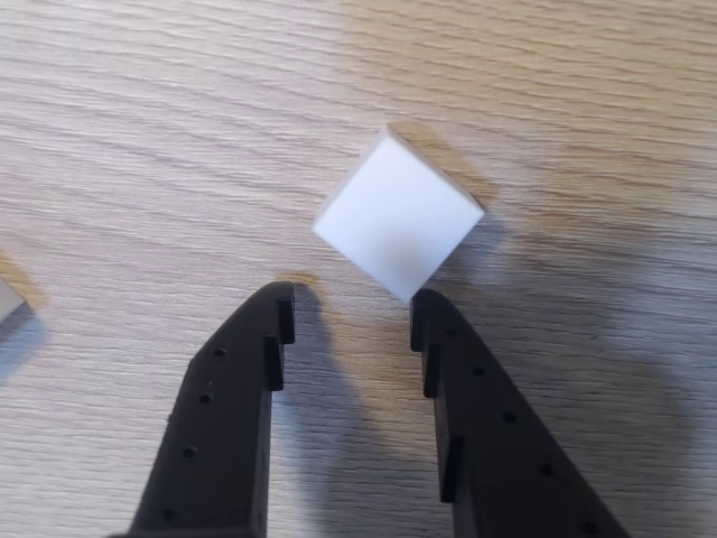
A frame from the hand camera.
### Point to a small white cube.
(400, 213)

### 200 mm — is the spot at pixel (411, 29) closer than that to the camera?
Yes.

